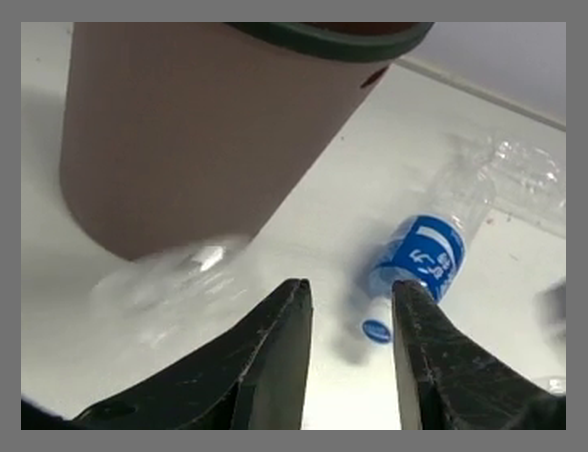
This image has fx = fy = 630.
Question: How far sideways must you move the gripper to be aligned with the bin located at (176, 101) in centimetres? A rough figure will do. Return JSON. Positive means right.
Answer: {"right_cm": -9}

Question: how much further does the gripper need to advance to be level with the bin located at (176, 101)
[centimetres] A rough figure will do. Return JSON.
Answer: {"estimate_cm": 17}

